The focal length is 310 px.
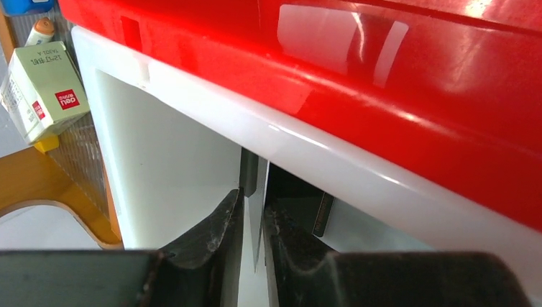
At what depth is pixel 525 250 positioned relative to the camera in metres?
0.054

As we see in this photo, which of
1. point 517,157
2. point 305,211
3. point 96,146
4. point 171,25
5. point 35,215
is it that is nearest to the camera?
point 517,157

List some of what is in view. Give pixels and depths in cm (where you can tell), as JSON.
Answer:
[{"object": "white tray", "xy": [174, 165], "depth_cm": 12.9}, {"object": "red bin", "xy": [389, 72]}, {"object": "pale box", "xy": [40, 90], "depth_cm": 21.1}]

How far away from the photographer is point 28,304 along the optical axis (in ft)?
0.095

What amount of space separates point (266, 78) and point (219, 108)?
15 mm

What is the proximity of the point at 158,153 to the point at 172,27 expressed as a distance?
6.2 cm

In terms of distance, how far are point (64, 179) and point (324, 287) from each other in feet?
1.357

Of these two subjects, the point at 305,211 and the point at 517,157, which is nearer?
the point at 517,157

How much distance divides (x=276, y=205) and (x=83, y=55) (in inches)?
3.25

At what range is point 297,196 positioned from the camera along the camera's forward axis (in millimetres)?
152

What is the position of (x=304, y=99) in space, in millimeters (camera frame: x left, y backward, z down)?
(-7, -62, -11)

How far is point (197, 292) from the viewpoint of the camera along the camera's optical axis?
4.6 cm

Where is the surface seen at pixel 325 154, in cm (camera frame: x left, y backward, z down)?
(-1.1, -6.4, 0.0)

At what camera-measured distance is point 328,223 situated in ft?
0.541

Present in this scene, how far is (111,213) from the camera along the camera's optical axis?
31.5cm

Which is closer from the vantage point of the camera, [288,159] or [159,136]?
[288,159]

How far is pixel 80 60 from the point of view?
0.091 meters

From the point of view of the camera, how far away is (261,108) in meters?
0.069
